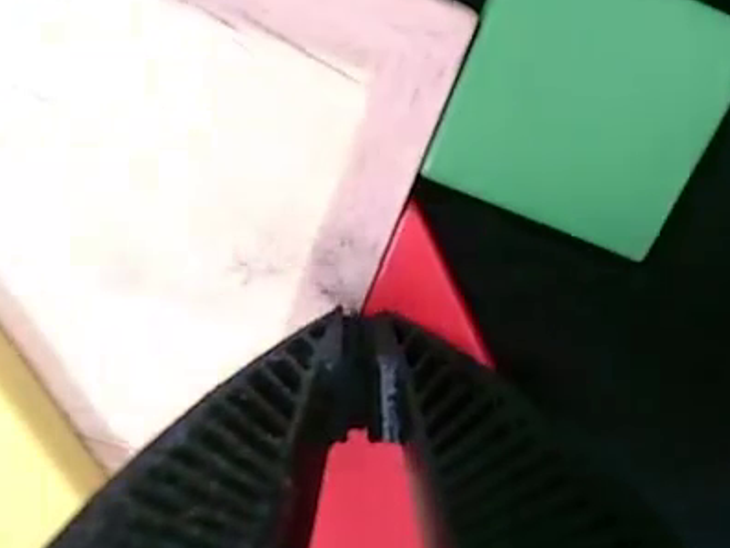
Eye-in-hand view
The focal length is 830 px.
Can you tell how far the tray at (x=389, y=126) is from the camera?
115 mm
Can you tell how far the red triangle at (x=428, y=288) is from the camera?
127 mm
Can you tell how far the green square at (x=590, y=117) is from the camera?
111 mm
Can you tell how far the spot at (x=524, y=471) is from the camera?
97 mm
